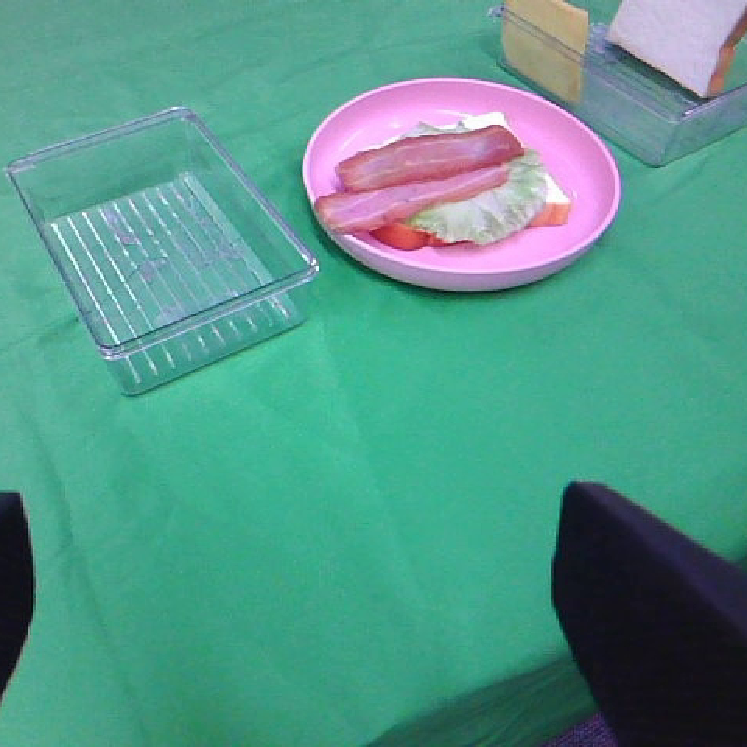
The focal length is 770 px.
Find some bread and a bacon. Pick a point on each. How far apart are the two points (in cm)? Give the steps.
Bread: pixel (683, 38), depth ≈ 61.0 cm
Bacon: pixel (424, 156), depth ≈ 52.5 cm
Difference across the image ≈ 24.6 cm
Depth difference = 61.0 - 52.5 = 8.5 cm
Straight-line distance = √(difference across the image² + depth difference²) = √(24.6² + 8.5²) = 26.0 cm
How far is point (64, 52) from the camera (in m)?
0.689
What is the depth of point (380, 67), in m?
0.663
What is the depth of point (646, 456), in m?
0.409
